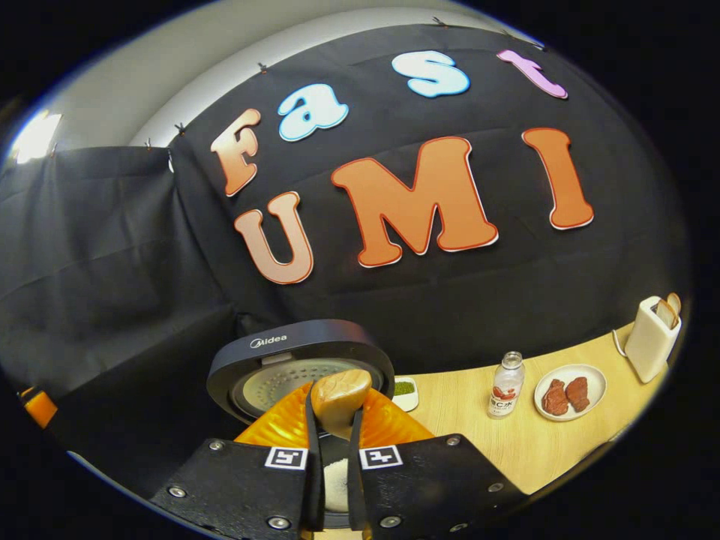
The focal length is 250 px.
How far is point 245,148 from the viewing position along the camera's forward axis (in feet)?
2.161

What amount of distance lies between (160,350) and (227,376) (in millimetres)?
627

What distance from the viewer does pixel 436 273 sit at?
0.593 metres

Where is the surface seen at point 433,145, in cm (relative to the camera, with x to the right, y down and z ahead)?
(18.7, -34.0, 49.2)

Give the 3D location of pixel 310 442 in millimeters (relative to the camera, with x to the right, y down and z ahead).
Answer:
(-17, 80, 72)

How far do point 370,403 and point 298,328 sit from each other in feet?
0.388

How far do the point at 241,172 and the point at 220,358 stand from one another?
0.735 meters

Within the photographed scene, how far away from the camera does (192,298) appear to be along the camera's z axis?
2.429ft

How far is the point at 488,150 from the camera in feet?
1.494

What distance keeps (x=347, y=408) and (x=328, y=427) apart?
0.061 feet

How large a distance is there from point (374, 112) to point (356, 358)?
2.110 feet

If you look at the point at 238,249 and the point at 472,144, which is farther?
the point at 238,249

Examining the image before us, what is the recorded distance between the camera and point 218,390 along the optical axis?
0.694 feet

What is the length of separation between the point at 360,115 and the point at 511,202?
46.0 cm

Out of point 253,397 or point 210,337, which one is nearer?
point 253,397

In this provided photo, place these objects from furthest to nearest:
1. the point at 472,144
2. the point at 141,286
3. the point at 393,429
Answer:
the point at 141,286 → the point at 472,144 → the point at 393,429

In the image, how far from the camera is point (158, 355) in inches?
20.80

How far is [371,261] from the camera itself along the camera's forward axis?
63.9 cm

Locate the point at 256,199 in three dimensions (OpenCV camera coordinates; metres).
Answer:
(-0.332, -0.268, 0.705)

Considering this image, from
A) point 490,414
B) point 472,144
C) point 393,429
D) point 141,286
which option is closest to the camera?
point 393,429

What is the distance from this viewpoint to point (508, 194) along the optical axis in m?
0.475

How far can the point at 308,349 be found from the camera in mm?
196
